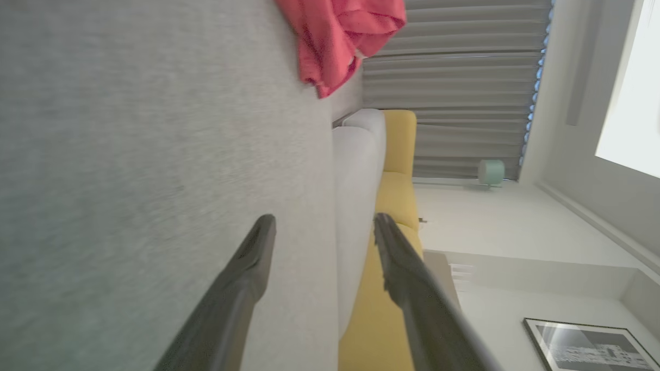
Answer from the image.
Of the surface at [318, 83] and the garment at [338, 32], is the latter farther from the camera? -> no
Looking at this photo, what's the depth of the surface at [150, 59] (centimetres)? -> 10.0 centimetres
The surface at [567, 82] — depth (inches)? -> 118.2 inches
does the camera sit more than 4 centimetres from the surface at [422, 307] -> yes
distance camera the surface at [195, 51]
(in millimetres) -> 121 millimetres
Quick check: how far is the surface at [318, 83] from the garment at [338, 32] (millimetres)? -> 51 millimetres
